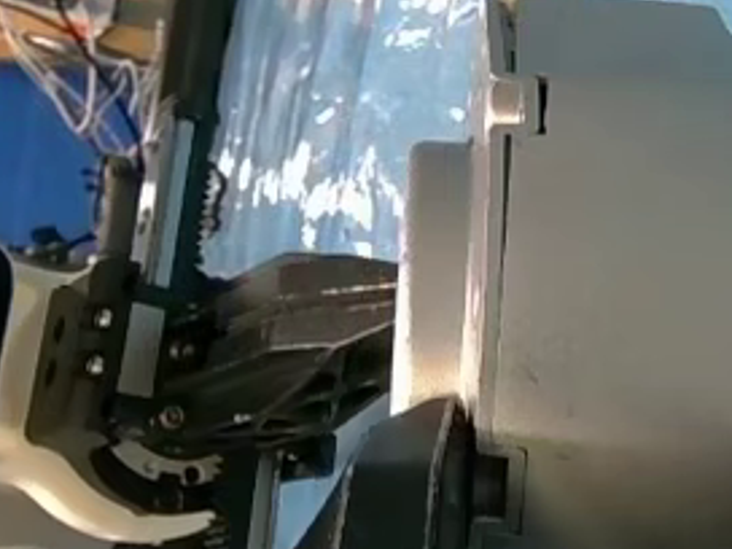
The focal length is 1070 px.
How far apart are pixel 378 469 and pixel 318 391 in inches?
4.00

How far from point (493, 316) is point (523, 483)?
1.4 cm

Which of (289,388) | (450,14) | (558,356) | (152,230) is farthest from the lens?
(450,14)

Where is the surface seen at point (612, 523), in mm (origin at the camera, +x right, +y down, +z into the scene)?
(21, 21, 87)

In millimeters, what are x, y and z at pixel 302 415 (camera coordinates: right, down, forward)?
(-11, 25, 188)

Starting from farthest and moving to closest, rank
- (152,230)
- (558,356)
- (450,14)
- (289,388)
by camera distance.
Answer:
1. (450,14)
2. (152,230)
3. (289,388)
4. (558,356)

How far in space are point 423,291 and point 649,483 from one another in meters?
0.028

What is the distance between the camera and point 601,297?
88 millimetres

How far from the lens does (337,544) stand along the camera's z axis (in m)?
0.073

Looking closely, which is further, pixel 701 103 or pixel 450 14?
pixel 450 14

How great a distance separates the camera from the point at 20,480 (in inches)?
8.78

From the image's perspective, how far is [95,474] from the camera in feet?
0.732

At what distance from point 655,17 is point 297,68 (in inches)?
16.44

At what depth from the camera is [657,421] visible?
0.086m

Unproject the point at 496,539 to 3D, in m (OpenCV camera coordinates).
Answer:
(0.011, 0.023, 0.089)

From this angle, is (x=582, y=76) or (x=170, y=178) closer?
(x=582, y=76)

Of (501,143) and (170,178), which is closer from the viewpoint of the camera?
(501,143)

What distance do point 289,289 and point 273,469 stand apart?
5.3 cm

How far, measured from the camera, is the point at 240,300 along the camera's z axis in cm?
19.9

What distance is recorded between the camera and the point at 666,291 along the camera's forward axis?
8.8 cm

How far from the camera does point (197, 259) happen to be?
0.754ft

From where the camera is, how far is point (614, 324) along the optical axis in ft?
0.287
